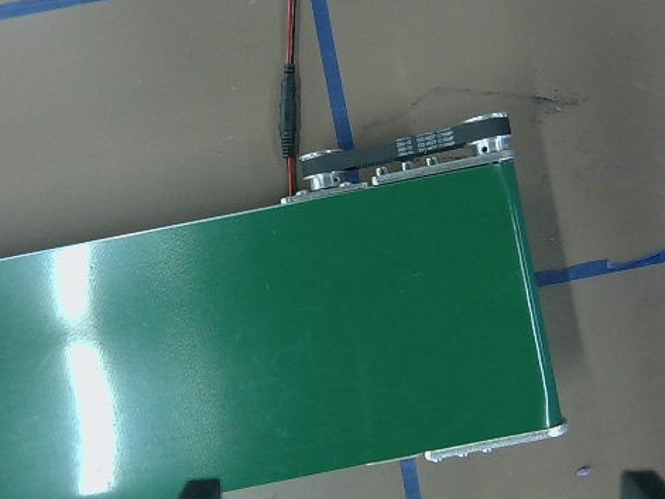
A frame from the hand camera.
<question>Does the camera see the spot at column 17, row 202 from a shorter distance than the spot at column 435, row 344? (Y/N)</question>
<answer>N</answer>
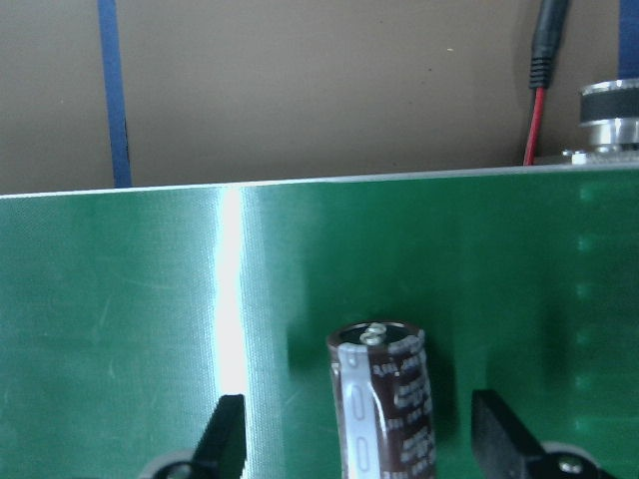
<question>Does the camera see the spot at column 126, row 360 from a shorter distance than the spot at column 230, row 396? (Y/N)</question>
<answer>N</answer>
